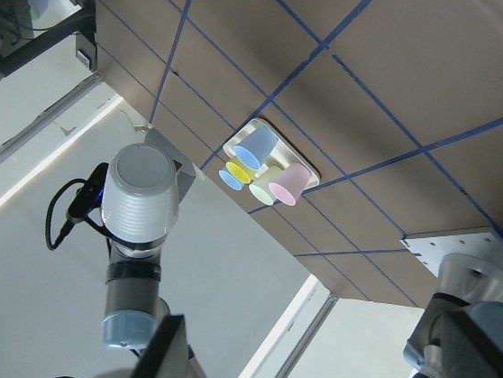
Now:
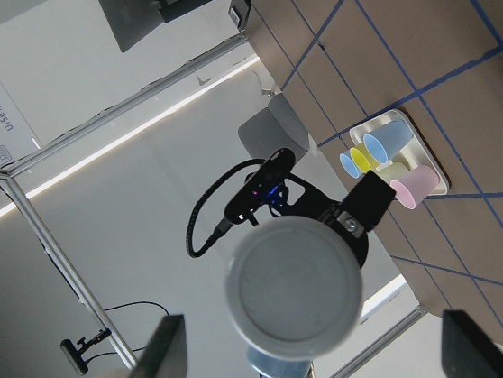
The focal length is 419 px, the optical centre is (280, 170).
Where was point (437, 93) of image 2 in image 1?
[285, 95]
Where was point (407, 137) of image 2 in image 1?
[273, 141]
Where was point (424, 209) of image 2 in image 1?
[307, 204]
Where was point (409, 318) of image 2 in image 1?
[324, 308]
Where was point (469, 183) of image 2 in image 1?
[334, 169]
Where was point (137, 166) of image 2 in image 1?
[12, 237]
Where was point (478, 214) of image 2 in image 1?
[349, 195]
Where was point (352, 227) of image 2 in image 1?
moved
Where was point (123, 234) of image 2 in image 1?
[13, 315]
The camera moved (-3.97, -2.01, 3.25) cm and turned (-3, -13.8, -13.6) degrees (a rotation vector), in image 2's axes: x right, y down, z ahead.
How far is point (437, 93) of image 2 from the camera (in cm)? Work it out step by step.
In image 1: (285, 95)
Lens distortion: small
Without the rotation = (285, 95) rotated by (3, 13.8, 13.6) degrees = (409, 85)
Disparity in x = 409 - 437 = -28 px
Pixels from centre = 409 - 280 = 129 px
Depth = (focal length × move right - pixels from centre × move ahead) / disparity = (419 × (-3.97) - 129 × 3.25) / (-28) = (-1663.43 - 419.25) / (-28) = -2082.68 / (-28) = 74.4 cm
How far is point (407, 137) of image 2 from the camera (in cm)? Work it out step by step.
In image 1: (273, 141)
Lens distortion: small
Without the rotation = (273, 141) rotated by (3, 13.8, 13.6) degrees = (385, 129)
Disparity in x = 385 - 407 = -22 px
Pixels from centre = 385 - 280 = 105 px
Depth = (focal length × move right - pixels from centre × move ahead) / disparity = (419 × (-3.97) - 105 × 3.25) / (-22) = (-1663.43 - 341.25) / (-22) = -2004.68 / (-22) = 91.1 cm
